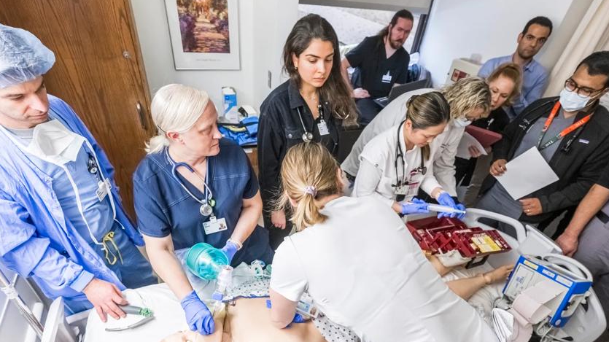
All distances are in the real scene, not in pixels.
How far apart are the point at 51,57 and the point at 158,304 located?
1.10 metres

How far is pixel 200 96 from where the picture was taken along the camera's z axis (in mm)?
1240

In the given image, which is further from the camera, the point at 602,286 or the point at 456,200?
the point at 456,200

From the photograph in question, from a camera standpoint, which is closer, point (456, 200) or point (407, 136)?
point (407, 136)

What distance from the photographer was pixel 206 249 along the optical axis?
141 centimetres

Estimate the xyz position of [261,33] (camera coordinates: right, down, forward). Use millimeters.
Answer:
(-366, -1185, 2770)

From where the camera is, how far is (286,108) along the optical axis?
69.1 inches

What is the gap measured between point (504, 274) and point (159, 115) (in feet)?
6.15

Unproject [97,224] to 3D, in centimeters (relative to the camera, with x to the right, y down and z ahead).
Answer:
(-88, 23, 135)

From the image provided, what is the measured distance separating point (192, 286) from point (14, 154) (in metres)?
0.85

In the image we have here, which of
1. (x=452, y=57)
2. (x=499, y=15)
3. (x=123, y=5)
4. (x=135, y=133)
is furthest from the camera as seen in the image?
(x=452, y=57)

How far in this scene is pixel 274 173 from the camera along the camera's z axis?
1861mm

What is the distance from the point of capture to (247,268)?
1.63 m

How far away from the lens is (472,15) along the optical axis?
3630 mm

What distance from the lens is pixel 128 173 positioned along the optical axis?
2450 mm

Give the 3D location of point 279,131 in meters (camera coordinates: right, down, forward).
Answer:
(-0.14, -0.22, 1.76)

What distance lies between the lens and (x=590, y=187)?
5.94ft

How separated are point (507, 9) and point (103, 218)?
4011mm

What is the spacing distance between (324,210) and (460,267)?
3.94 feet

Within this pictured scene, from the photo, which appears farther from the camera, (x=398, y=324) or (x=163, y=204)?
(x=163, y=204)

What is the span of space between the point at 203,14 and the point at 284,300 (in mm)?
2513

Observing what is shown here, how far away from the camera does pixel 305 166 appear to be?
1.06 m

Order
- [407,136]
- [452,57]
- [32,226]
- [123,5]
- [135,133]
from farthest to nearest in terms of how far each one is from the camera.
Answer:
[452,57] > [135,133] > [123,5] > [407,136] > [32,226]
